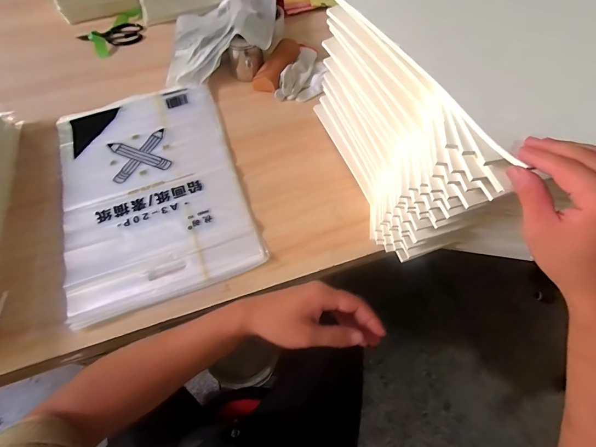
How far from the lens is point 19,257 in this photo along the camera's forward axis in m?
0.54

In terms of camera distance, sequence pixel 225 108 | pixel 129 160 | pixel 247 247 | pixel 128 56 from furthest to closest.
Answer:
pixel 128 56, pixel 225 108, pixel 129 160, pixel 247 247

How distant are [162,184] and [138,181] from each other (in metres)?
0.05

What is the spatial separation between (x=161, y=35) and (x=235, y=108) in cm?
35.6

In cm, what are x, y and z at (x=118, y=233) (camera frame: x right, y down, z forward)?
(-32.0, 1.7, 55.4)

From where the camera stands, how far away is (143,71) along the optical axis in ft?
2.63

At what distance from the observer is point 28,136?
658mm

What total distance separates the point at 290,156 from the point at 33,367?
1.834ft

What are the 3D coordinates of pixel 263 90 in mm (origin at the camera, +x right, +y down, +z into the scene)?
(-81, -311, 722)

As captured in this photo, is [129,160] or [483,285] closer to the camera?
[129,160]

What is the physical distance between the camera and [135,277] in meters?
0.52

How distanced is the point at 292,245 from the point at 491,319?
0.99 metres

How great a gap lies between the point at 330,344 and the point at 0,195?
67.8 cm

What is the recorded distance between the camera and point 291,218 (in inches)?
22.77

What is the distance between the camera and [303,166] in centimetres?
64.2

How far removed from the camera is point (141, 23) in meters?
0.85

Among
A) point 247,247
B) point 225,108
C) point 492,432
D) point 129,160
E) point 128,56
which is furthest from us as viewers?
point 492,432

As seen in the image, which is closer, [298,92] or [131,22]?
[298,92]

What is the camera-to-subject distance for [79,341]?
470mm

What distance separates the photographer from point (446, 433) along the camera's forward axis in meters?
1.01

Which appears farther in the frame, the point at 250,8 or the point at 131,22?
the point at 131,22

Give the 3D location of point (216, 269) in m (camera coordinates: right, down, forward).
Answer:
(-0.137, 0.077, 0.523)

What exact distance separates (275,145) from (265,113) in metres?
0.10
